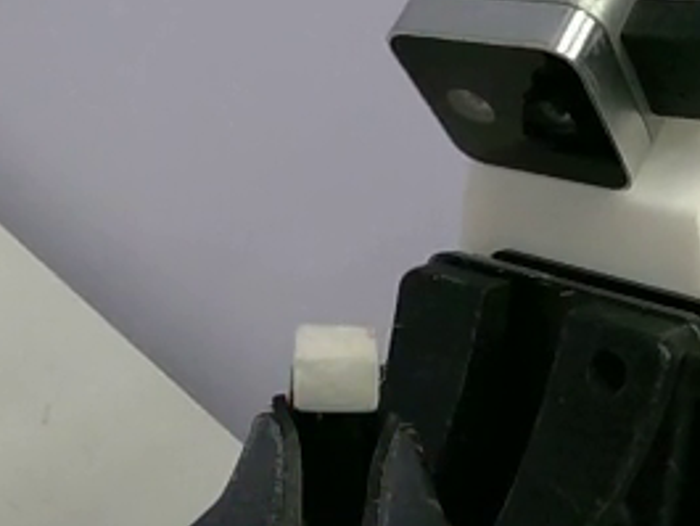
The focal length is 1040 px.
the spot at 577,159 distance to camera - 191 millimetres
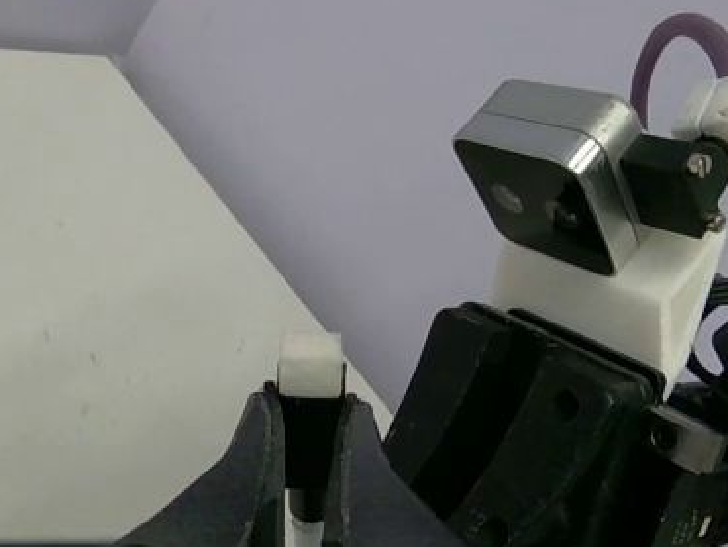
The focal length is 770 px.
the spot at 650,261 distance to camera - 187 millimetres
